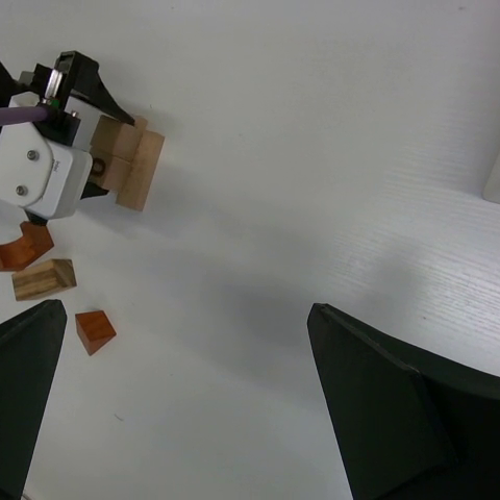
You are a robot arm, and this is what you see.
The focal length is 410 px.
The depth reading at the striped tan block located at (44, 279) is 16.1 inches.
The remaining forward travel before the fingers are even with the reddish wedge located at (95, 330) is 4.6 inches.
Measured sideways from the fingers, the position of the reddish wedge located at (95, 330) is 3.4 inches to the left.
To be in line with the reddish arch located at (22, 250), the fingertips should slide 7.1 inches to the left.
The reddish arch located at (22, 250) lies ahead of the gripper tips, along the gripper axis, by 8.5 inches.
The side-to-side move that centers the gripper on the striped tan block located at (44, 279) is 5.6 inches to the left.
